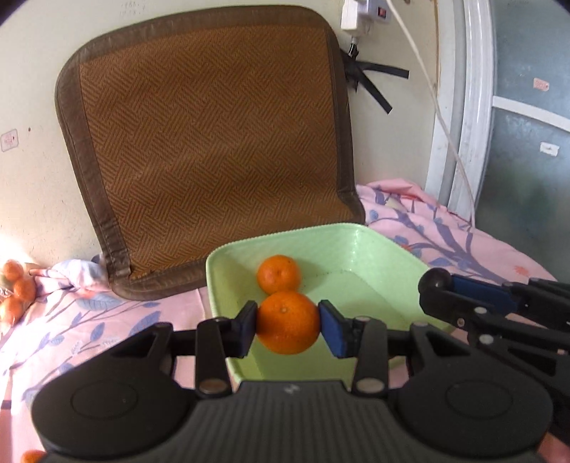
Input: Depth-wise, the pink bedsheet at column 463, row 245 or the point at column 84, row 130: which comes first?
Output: point at column 84, row 130
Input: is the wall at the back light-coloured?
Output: Yes, the wall is a light off-white.
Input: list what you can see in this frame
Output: A black gripper, round orange fruits, a light green open container, a brown woven panel and a pink patterned sheet.
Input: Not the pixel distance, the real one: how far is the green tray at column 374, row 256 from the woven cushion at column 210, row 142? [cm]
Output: 23
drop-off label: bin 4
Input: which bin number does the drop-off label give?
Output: bin 4
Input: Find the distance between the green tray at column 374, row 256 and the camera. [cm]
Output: 26
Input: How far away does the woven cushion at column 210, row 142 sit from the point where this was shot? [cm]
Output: 30
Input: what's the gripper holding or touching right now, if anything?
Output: a round orange fruit
